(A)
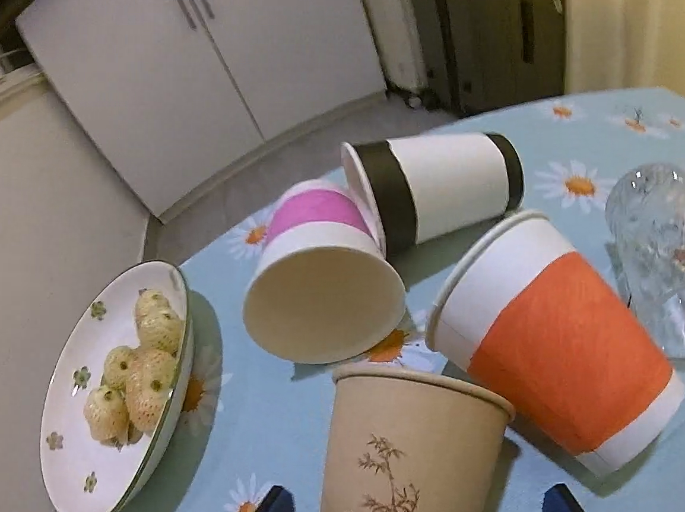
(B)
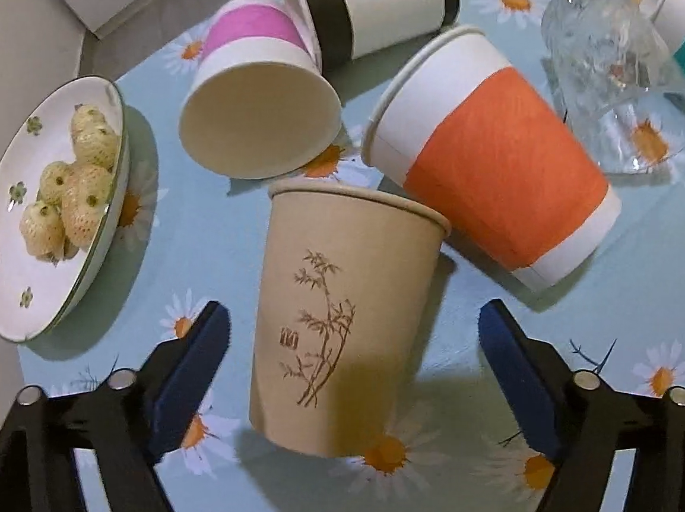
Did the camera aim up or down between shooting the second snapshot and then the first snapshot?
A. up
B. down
A. up
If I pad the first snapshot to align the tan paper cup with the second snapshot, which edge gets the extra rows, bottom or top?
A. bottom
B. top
A. bottom
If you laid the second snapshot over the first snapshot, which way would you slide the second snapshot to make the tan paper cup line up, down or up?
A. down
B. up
A. down
